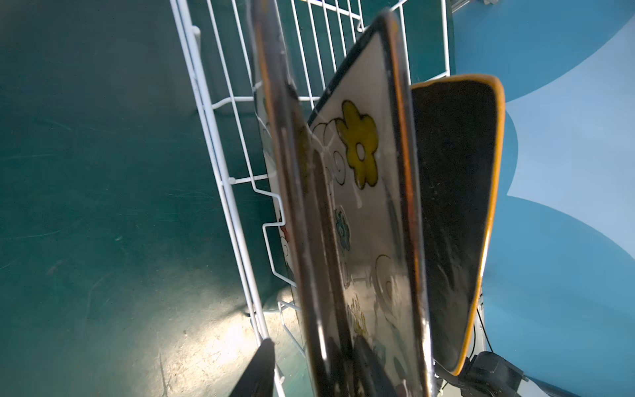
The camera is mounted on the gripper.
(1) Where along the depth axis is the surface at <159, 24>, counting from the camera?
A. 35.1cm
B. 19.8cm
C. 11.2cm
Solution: B
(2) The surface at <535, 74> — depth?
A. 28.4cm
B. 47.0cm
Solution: B
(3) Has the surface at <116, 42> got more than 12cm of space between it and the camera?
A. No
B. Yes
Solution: B
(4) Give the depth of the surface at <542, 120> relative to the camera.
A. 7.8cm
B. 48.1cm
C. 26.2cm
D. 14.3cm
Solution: B
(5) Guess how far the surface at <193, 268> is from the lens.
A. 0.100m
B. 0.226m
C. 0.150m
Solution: B
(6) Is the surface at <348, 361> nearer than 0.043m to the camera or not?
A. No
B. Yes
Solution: A
